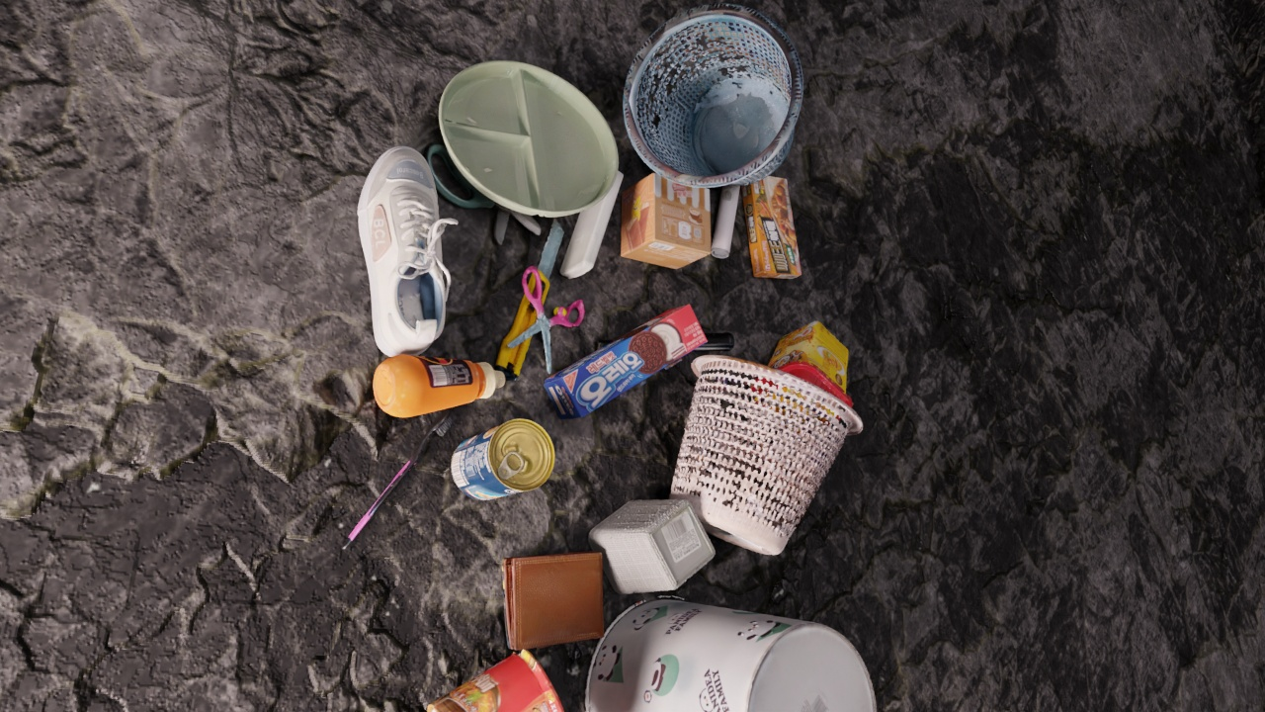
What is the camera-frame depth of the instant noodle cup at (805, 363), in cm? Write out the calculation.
Opposite edges: (768, 364), (853, 410)
Physical span parallel to the image plane ≈ 13.5 cm
Apparent span = √((853 − 768)² + (410 − 364)²) = 97 px
Focal length ≈ 910 px
Depth = focal length × physical span ÷ apparent span = 910 × 13.5 ÷ 97 = 126.6 cm
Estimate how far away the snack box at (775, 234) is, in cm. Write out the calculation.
Opposite edges: (764, 178), (780, 278)
Physical span parallel to the image plane ≈ 15.0 cm
Apparent span = √((780 − 764)² + (278 − 178)²) = 101 px
Depth = focal length × physical span ÷ apparent span = 910 × 15.0 ÷ 101 = 135.1 cm
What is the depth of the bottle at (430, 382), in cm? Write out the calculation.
Opposite edges: (374, 399), (504, 373)
Physical span parallel to the image plane ≈ 14.5 cm
Apparent span = √((504 − 374)² + (399 − 373)²) = 133 px
Depth = focal length × physical span ÷ apparent span = 910 × 14.5 ÷ 133 = 99.2 cm
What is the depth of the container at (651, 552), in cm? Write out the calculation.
Opposite edges: (610, 572), (702, 524)
Physical span parallel to the image plane ≈ 12.2 cm
Apparent span = √((702 − 610)² + (572 − 524)²) = 104 px
Depth = focal length × physical span ÷ apparent span = 910 × 12.2 ÷ 104 = 106.8 cm
